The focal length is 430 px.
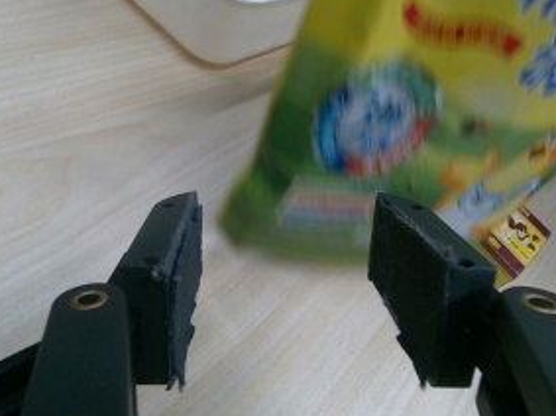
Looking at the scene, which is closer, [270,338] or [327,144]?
[327,144]

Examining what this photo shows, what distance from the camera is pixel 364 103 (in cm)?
13.7

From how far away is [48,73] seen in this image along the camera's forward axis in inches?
8.08

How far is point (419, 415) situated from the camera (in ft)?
0.606

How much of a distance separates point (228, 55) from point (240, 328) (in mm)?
162

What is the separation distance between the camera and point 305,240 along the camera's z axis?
6.87 inches

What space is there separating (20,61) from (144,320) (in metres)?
0.190

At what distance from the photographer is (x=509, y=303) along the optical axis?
0.067 meters

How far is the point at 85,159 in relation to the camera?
0.612ft

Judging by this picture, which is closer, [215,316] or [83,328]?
[83,328]

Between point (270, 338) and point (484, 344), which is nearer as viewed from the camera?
point (484, 344)

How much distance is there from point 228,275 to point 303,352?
0.044 metres

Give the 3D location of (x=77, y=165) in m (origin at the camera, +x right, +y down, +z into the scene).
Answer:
(-0.089, -0.019, 0.183)

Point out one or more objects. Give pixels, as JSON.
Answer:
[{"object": "blurred pouch", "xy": [441, 91]}]

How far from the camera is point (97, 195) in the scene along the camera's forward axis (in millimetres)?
179

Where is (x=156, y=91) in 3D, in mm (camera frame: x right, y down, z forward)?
(-67, -64, 230)

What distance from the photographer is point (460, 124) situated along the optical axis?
0.514ft

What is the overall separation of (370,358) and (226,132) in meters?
0.134
